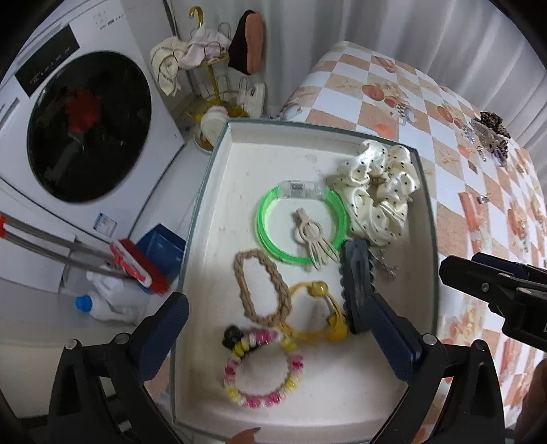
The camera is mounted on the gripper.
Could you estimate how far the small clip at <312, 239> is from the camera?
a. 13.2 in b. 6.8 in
b
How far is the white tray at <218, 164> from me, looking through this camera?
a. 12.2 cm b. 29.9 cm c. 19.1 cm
c
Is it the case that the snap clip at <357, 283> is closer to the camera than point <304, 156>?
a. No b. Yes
b
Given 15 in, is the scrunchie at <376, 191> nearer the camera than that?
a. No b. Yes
b
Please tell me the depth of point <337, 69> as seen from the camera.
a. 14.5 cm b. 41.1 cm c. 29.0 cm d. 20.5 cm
c
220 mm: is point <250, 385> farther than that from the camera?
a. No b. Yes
a
